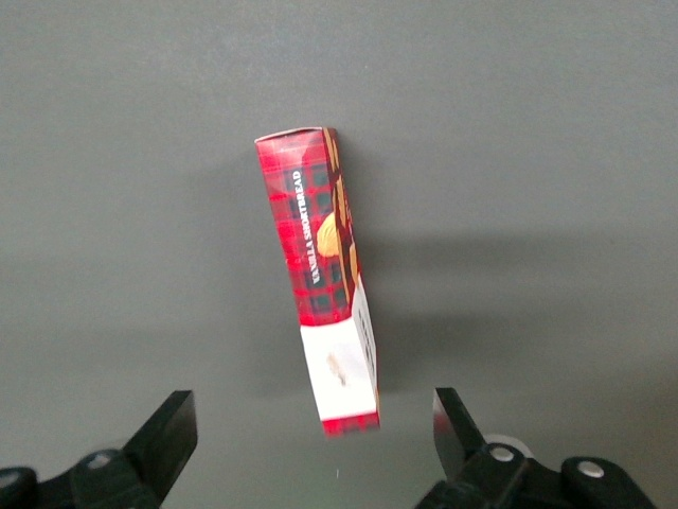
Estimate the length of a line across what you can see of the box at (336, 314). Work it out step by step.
Physical size ≈ 20.9 cm
Edges: (293, 129), (363, 429)
Size in the image = √((363 − 293)² + (429 − 129)²) = 308 px
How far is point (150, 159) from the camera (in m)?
0.34
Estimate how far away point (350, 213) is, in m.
0.34
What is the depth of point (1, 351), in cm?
39.8
